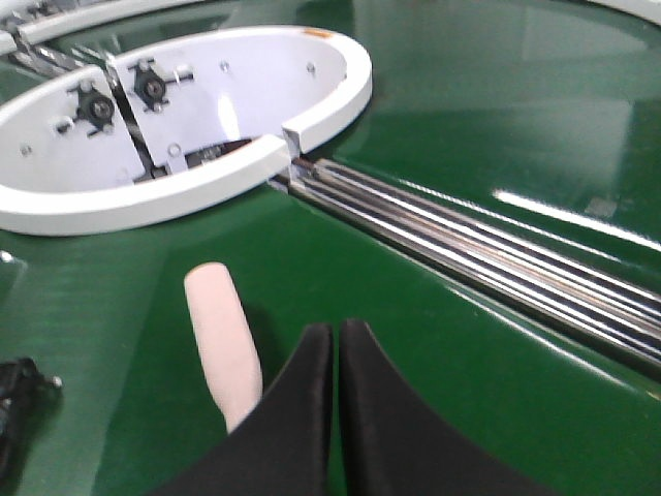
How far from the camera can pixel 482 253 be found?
48.5 centimetres

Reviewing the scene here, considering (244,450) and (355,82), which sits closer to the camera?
(244,450)

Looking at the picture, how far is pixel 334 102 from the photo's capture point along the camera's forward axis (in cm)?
69.9

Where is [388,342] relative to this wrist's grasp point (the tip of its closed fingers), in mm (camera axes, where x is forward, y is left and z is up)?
(295, -46, -62)

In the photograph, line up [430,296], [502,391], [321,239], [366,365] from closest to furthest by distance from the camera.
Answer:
[366,365] < [502,391] < [430,296] < [321,239]

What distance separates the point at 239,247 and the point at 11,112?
0.55 metres

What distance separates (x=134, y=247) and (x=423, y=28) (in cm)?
74.3

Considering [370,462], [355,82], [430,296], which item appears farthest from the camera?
[355,82]

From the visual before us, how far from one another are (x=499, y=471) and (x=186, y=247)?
0.52 metres

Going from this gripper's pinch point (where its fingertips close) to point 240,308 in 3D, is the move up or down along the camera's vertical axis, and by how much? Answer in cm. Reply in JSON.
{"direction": "down", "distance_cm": 3.0}

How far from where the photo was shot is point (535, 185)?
1.829 ft

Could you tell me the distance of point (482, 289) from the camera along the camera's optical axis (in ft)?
1.47

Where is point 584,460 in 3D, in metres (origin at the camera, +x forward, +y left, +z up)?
(0.324, -0.158, -0.145)

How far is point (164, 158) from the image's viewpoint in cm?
110.2

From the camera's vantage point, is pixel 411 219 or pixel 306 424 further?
pixel 411 219

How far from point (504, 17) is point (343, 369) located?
107.2 centimetres

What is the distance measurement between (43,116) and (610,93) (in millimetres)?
887

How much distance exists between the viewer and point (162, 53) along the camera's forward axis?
102.0 centimetres

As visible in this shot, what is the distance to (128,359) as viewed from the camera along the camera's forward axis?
0.44 metres

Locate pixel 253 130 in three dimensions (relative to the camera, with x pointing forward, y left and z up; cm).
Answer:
(108.7, 16.7, 21.1)

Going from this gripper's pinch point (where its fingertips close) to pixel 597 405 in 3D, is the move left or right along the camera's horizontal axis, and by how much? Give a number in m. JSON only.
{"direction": "right", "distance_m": 0.180}

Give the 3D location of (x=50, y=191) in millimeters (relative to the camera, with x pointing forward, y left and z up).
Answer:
(838, 459, 62)

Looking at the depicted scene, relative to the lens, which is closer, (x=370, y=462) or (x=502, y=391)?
(x=370, y=462)

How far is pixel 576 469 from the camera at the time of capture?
0.32 meters

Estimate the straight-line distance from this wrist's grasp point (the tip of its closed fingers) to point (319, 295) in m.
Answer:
0.35

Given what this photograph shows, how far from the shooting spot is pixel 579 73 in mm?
758

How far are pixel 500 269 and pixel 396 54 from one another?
591 mm
